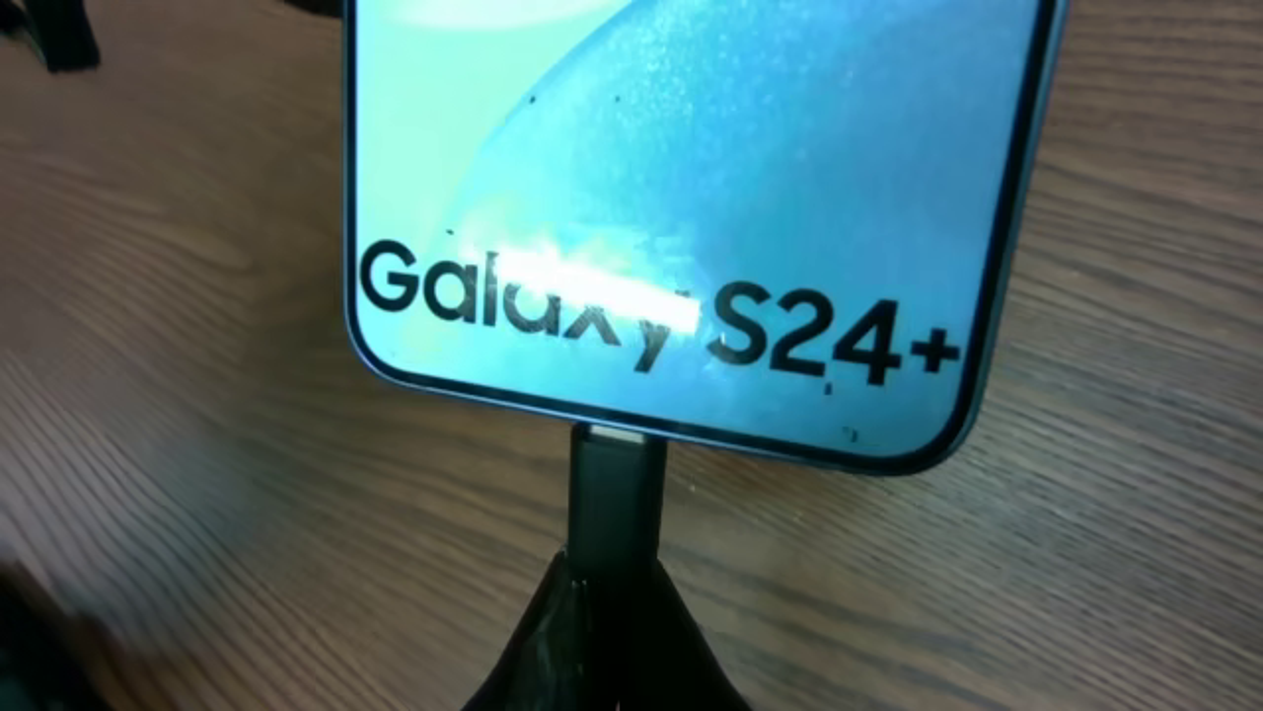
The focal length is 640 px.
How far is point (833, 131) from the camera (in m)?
0.062
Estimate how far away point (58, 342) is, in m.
0.379
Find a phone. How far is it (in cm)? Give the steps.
Location: (685, 190)
Edges: (346, 237), (1015, 237)
Apparent span = 1015 - 346 = 669 px
Real span ~ 7.2 cm
Depth = focal length * real span / apparent span = 640 * 7.2 / 669 = 6.9 cm
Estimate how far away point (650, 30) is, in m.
0.065
